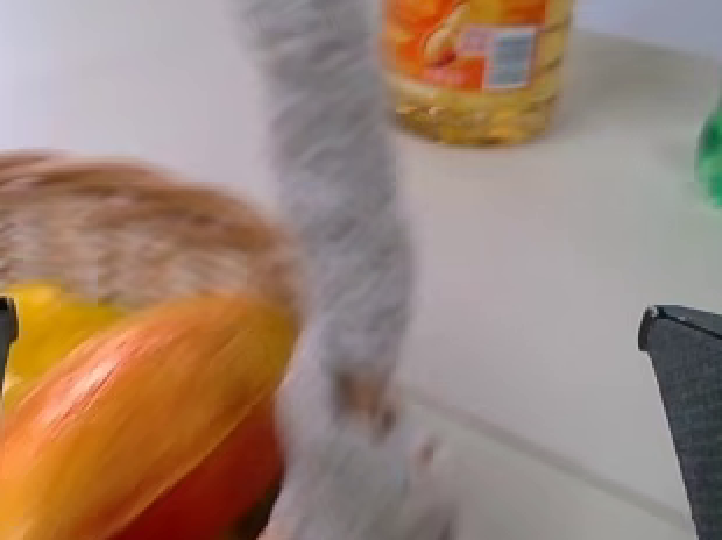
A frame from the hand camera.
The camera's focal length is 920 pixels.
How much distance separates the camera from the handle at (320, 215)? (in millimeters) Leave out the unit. 112
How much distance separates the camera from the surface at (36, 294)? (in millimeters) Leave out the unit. 240
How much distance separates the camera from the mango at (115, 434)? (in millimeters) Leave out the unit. 169
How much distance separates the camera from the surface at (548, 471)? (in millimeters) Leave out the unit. 289
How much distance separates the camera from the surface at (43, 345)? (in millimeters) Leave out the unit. 222
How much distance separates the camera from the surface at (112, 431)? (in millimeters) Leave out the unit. 169
